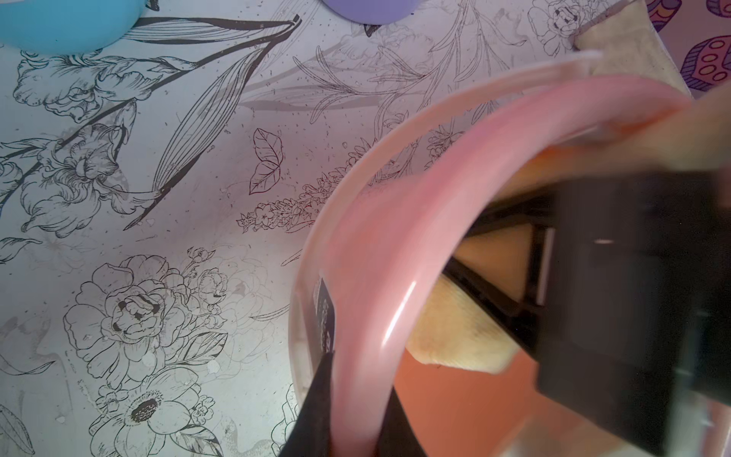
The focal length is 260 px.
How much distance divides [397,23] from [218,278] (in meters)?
0.34

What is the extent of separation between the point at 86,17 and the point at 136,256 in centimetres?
18.9

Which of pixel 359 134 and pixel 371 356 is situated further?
pixel 359 134

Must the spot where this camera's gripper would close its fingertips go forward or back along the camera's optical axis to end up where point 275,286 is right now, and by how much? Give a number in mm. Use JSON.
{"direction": "forward", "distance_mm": 165}

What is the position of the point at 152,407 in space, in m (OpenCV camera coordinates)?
(-0.185, 0.159, 0.236)

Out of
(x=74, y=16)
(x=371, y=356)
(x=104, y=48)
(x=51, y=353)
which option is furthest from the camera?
(x=104, y=48)

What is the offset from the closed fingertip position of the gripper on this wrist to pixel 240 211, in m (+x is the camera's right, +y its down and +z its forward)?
(-0.114, -0.063, 0.165)

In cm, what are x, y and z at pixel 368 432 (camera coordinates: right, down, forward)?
(0.4, 4.8, 6.3)

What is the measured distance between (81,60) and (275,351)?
326mm

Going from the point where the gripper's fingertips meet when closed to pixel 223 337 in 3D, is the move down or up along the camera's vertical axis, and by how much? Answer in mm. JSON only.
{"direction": "down", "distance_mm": 53}

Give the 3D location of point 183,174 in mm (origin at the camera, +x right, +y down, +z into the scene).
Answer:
(-168, -46, 254)

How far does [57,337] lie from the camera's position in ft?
0.75

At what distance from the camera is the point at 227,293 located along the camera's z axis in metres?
0.25

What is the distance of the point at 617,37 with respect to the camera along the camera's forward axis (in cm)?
34.9

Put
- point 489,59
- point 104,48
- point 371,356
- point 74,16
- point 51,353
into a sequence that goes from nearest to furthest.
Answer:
point 371,356 < point 74,16 < point 51,353 < point 104,48 < point 489,59

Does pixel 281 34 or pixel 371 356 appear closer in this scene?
pixel 371 356

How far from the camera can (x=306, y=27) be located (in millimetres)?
286

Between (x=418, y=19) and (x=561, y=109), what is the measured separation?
12.53 inches

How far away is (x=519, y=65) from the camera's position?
0.33 metres

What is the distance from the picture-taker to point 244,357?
0.824 ft

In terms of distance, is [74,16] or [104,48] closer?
[74,16]

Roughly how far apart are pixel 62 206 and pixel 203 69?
0.18 meters

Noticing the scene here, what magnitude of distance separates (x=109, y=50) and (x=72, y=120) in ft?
0.24

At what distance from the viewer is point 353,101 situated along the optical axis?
28.9 centimetres

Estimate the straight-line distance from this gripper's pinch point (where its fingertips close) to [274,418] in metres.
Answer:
0.22

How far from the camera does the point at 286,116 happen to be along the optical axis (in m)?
0.28

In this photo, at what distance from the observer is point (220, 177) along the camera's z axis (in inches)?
10.23
